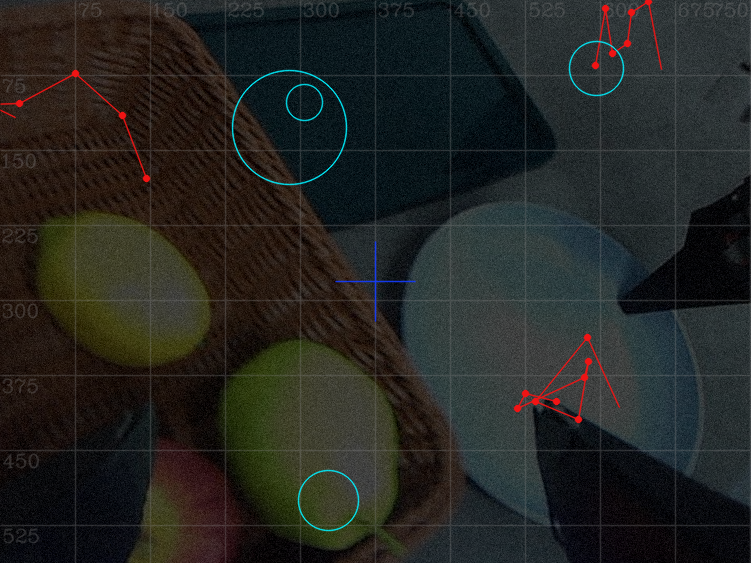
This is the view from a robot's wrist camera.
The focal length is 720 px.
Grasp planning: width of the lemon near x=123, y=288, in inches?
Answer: I'd estimate 2.2 inches.
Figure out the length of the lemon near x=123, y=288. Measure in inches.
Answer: I make the lemon near x=123, y=288 about 3.3 inches.
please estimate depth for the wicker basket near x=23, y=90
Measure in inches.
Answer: About 13.8 inches from the camera.
